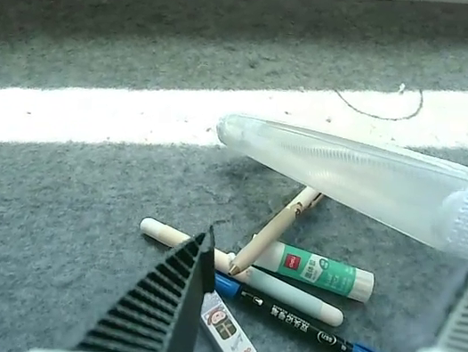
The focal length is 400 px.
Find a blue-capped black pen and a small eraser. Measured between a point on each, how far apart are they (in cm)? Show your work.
Blue-capped black pen: pixel (308, 326), depth ≈ 23.8 cm
Small eraser: pixel (231, 336), depth ≈ 22.6 cm
Difference across the image ≈ 4.5 cm
Depth difference = 23.8 − 22.6 = 1.2 cm
Total distance = √(difference across the image² + depth difference²) = √(4.5² + 1.2²) = 4.7 cm
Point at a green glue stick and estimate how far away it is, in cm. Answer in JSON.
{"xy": [320, 272], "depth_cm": 25.3}
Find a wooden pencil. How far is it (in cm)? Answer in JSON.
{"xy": [275, 226], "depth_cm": 25.9}
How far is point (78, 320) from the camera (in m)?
0.237
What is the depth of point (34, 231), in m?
0.267
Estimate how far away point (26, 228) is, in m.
0.268
